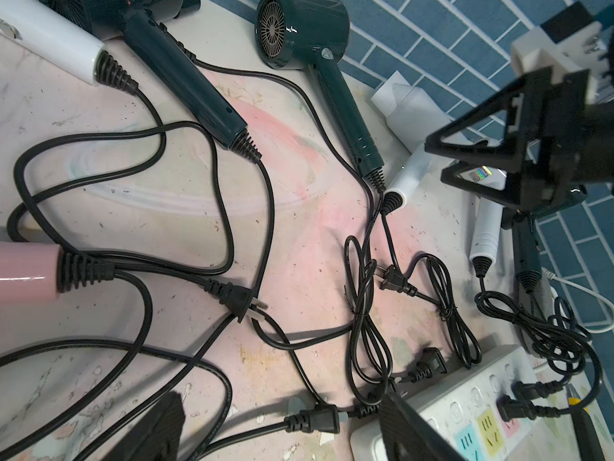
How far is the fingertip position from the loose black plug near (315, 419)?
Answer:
Close to 126 mm.
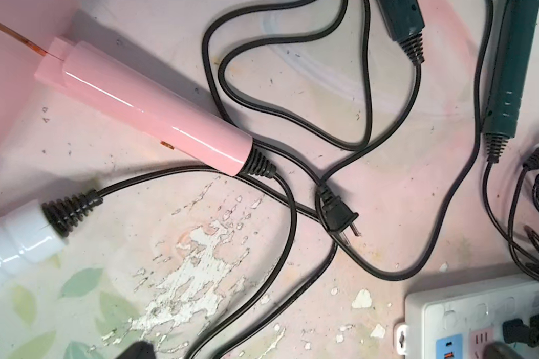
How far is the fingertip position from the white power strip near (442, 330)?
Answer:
Close to 273 mm.
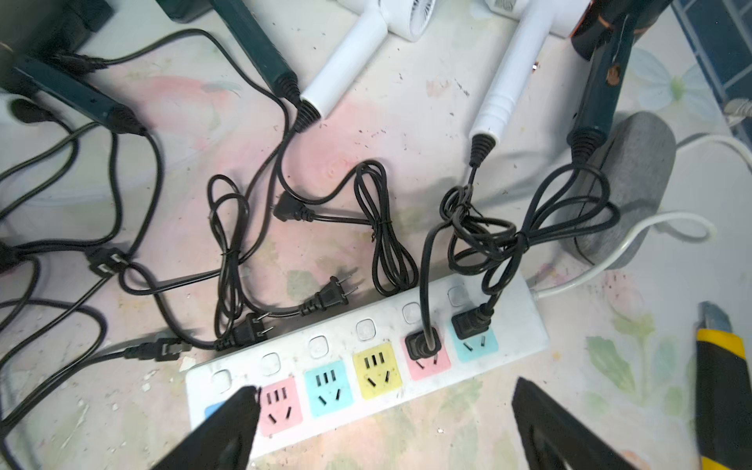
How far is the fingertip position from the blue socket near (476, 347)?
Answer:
Close to 150 mm.
